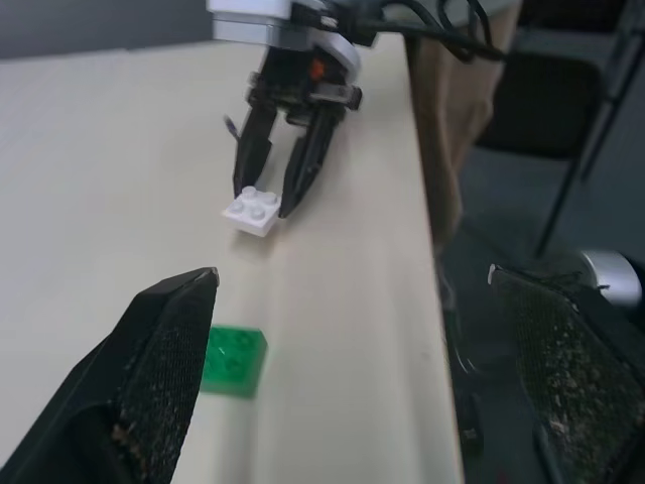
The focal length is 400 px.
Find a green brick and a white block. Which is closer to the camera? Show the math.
Green brick: pixel (236, 350), depth: about 19.7 cm
White block: pixel (252, 212), depth: about 25.1 cm
Comparison: 19.7 < 25.1
Answer: green brick
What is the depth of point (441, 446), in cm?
17.6
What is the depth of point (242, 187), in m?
0.271
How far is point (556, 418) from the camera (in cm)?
7.4
